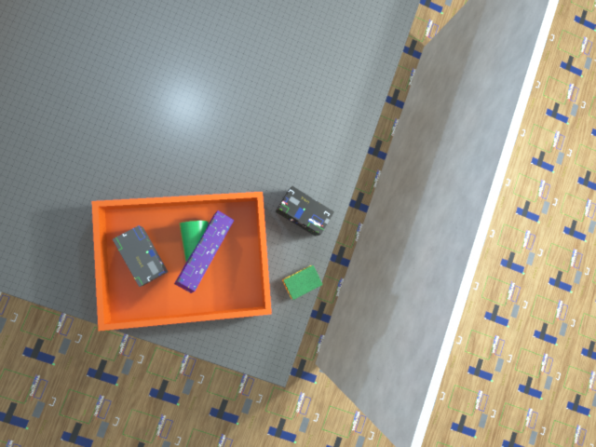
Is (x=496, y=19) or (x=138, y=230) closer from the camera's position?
(x=138, y=230)

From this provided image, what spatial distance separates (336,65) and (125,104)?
1.866 feet

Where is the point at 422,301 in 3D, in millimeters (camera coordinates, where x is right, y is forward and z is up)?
(315, 1260, -197)

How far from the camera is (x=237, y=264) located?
1273 mm

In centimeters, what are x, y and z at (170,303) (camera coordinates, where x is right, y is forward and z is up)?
(-31.7, 124.0, -19.8)

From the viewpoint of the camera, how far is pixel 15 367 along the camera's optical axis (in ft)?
6.108

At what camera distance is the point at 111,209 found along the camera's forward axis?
122.7cm

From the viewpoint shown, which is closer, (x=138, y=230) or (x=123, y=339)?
(x=138, y=230)

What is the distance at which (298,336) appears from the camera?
128.6 cm

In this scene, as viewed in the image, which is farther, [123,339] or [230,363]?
[123,339]

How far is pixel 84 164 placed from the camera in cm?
123.6

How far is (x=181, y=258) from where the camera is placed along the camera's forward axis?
1.252m

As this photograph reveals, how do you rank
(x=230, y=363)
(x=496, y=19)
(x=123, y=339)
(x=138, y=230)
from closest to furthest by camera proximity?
(x=138, y=230), (x=230, y=363), (x=496, y=19), (x=123, y=339)

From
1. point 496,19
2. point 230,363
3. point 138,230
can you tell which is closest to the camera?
point 138,230

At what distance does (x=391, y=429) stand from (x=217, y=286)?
1.776ft

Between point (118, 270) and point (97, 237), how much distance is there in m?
0.113

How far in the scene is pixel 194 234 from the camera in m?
1.196

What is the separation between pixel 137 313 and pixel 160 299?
0.211ft

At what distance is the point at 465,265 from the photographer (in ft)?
3.645

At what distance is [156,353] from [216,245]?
951 millimetres

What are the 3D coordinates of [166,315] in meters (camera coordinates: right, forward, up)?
(-0.327, 1.236, -0.228)

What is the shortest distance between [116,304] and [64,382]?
894 millimetres

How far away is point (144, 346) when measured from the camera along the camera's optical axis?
194.1 centimetres
